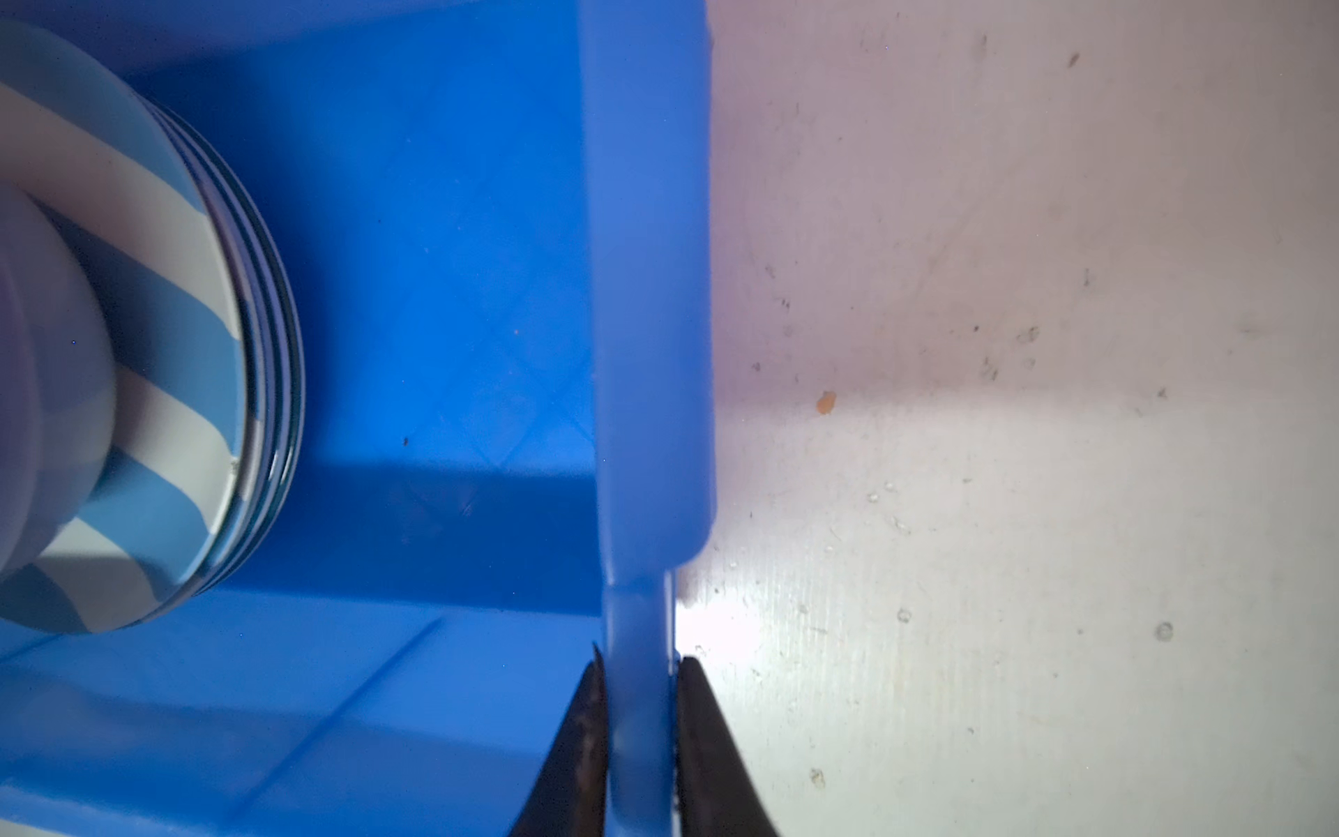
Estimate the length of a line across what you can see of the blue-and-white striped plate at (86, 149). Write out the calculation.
True span ≈ 17.7 cm
Edge pixels: (123, 84), (123, 626)
Span in the image = 626 - 84 = 542 px
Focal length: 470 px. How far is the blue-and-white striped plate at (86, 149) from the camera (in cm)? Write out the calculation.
Distance from the camera = focal length · true span / span in the image = 470 · 17.7 / 542 = 15.3 cm
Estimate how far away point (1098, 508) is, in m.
0.15
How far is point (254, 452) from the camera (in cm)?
16.1
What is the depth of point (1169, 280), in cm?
14.1
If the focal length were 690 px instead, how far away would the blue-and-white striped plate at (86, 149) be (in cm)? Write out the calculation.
Distance from the camera = focal length · true span / span in the image = 690 · 17.7 / 542 = 22.5 cm
